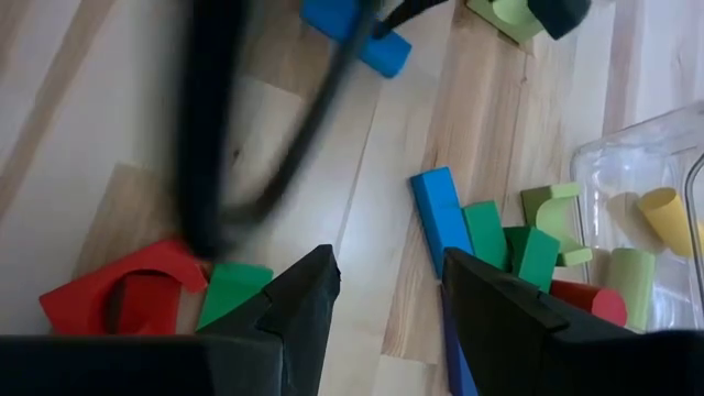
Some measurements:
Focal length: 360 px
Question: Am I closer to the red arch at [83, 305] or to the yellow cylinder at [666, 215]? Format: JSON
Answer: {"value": "red arch"}

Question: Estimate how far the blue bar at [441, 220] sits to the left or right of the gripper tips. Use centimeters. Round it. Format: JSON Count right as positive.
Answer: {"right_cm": 5}

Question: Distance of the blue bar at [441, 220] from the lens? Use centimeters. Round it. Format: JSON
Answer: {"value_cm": 24}

